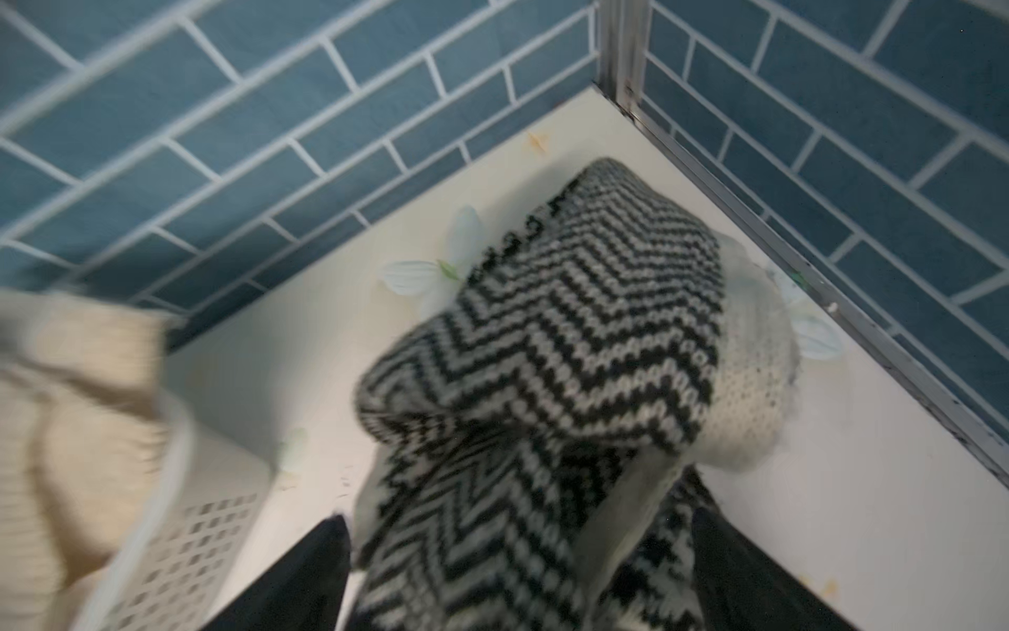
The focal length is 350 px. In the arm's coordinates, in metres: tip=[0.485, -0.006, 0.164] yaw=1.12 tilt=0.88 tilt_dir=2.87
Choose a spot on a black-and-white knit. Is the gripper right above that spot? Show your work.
Black-and-white knit: pixel (573, 327)
Where the gripper would land: (556, 501)
Error right in the image ≈ 0.020 m
Error up in the image ≈ 0.050 m
Image right, in the arm's axes = (cos(yaw), sin(yaw)) = (cos(1.12), sin(1.12)) = (0.436, 0.900)
Image up, in the arm's axes = (-sin(yaw), cos(yaw)) = (-0.900, 0.436)
Move = error right × image right + error up × image up = 0.020 × (0.436, 0.900) + 0.050 × (-0.900, 0.436) = (-0.036, 0.040) m
Target = tip + move = (0.485, -0.006) + (-0.036, 0.040) = (0.449, 0.034) m
Length of the move = √((-0.036)² + 0.040²) = 0.054 m
Lined up (within 0.02 m)? 0.054 ≥ 0.02, so no
